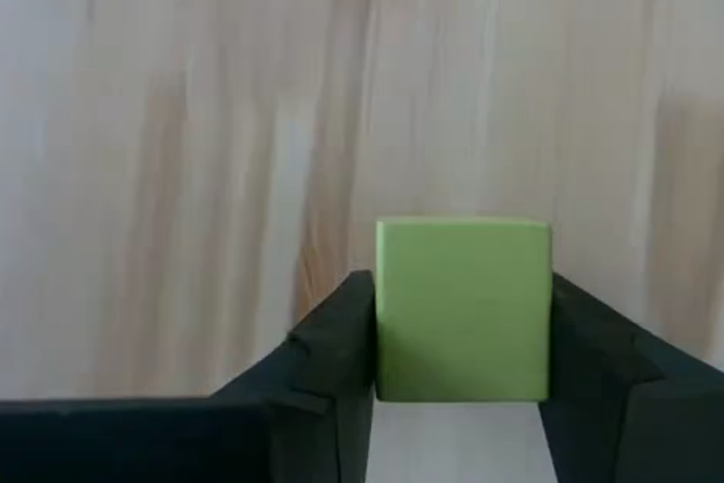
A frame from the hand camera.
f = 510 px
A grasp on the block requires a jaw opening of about 2.9 centimetres.
